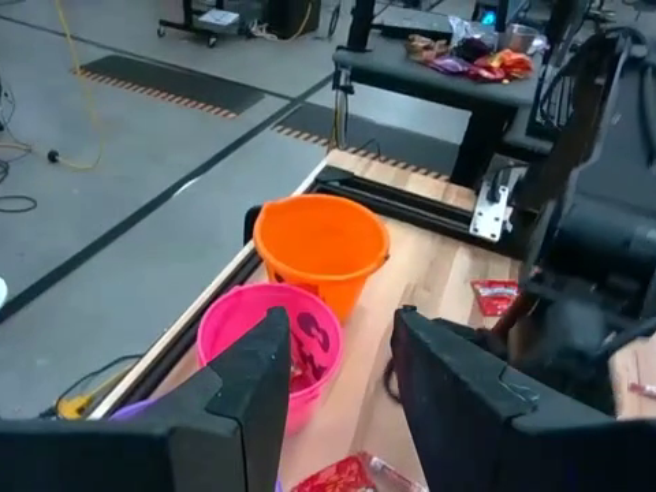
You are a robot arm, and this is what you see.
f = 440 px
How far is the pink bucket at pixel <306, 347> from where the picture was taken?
Roughly 0.52 m
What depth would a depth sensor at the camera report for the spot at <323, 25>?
Roughly 4.49 m
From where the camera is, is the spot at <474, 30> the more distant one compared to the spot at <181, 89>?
No
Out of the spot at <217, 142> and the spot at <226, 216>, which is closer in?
The spot at <226, 216>
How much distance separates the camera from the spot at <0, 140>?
Roughly 2.39 m
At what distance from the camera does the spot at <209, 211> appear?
Roughly 2.12 m
